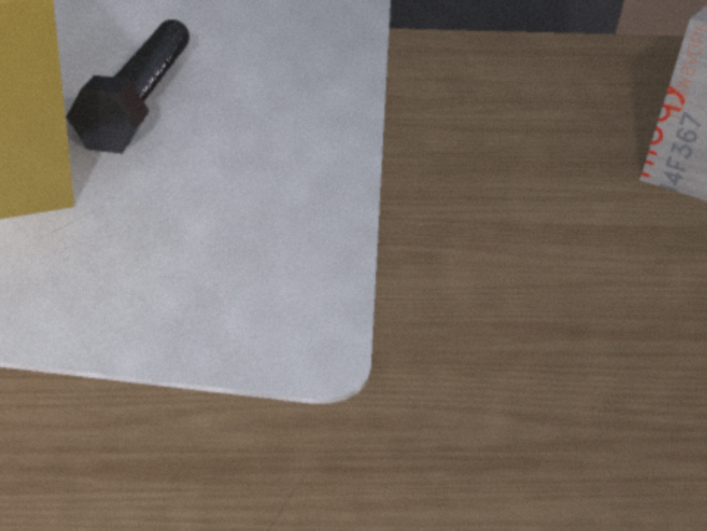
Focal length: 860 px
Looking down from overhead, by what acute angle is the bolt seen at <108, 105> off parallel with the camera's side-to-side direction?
about 84 degrees
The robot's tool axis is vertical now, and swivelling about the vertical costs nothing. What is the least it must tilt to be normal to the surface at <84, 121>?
about 90 degrees
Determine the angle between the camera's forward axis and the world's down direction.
about 57 degrees
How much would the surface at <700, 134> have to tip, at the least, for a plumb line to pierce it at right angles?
about 90 degrees
